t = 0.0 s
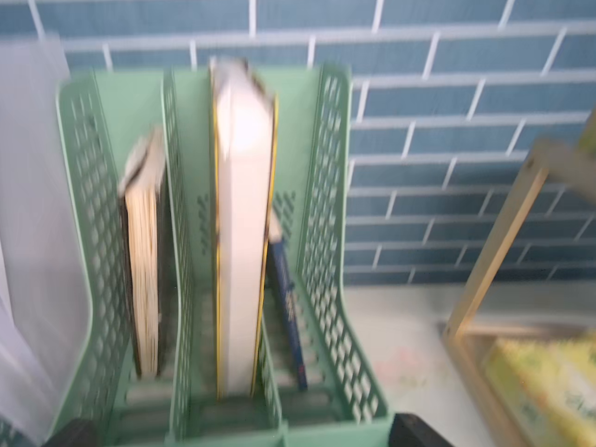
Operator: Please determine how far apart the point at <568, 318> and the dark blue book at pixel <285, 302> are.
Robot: 436mm.
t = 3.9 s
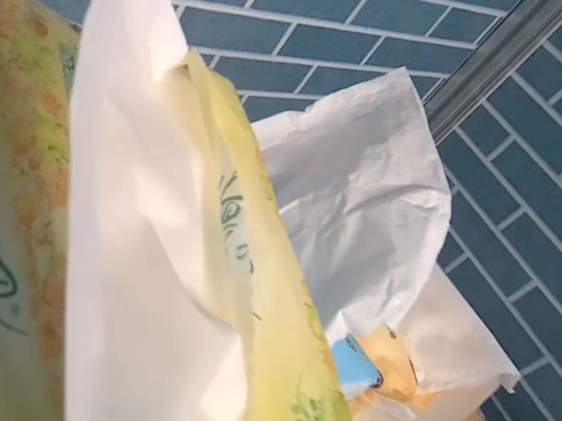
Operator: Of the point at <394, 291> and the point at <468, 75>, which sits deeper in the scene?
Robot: The point at <468, 75>.
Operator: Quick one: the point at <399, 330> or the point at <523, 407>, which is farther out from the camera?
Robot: The point at <523, 407>.
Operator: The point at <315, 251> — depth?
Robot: 280mm.
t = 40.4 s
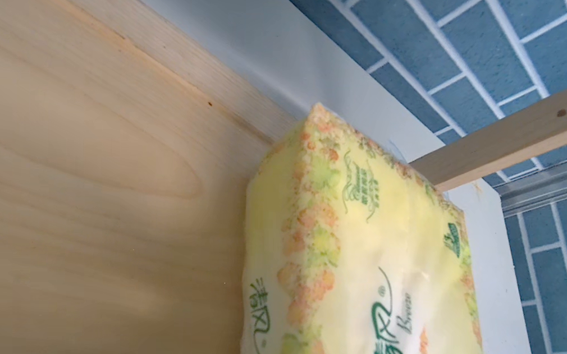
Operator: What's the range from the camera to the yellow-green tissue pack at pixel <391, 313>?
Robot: 110mm.
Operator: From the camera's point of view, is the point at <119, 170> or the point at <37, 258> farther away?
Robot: The point at <119, 170>.
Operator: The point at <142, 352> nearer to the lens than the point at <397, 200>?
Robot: Yes.
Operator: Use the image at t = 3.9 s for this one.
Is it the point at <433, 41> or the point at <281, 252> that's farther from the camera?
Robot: The point at <433, 41>.
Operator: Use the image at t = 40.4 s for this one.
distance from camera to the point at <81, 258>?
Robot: 105mm.
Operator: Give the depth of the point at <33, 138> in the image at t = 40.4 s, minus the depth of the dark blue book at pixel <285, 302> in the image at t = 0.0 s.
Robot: -150mm.
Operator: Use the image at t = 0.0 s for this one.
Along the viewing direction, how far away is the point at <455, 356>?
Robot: 389mm.
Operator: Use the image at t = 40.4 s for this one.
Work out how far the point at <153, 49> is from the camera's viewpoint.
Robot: 157mm.
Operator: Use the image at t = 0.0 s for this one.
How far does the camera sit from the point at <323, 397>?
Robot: 328mm.
